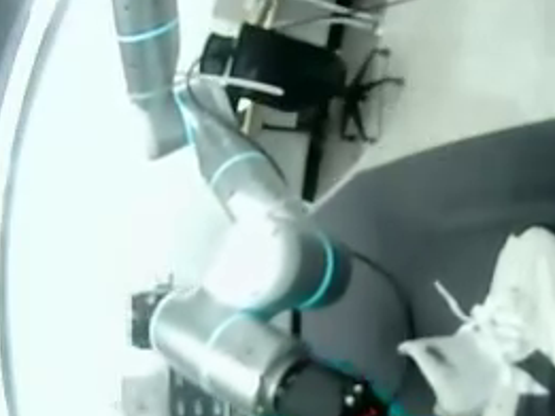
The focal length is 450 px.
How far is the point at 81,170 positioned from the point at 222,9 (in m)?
1.605

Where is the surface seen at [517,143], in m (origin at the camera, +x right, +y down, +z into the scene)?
(0.260, -0.084, 0.454)

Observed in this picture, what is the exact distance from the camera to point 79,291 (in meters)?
3.087

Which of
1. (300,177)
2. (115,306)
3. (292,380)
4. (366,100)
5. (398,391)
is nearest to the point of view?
(292,380)

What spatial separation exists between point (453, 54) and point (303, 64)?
2.653 ft

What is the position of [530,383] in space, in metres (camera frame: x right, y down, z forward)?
(0.202, 0.140, 0.300)

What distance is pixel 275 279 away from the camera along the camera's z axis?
46.3 cm

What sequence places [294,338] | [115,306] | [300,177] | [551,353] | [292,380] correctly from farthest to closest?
[300,177]
[115,306]
[294,338]
[292,380]
[551,353]

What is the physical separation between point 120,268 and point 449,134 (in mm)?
2388

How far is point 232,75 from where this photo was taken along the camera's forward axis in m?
2.293

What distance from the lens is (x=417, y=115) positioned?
7.196ft

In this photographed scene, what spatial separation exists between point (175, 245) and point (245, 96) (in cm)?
133.1

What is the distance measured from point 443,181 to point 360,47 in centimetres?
285.1

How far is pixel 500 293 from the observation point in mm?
347

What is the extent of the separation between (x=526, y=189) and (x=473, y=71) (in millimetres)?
1595

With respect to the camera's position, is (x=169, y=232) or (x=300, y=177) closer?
(x=169, y=232)

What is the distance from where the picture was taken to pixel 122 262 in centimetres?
315.2

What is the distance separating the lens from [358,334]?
2.580 feet

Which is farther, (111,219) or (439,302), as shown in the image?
(111,219)

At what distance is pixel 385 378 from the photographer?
0.669 m

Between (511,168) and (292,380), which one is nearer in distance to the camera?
(292,380)

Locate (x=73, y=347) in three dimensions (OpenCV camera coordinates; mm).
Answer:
(-1600, 877, 3045)

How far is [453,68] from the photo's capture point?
1.946m
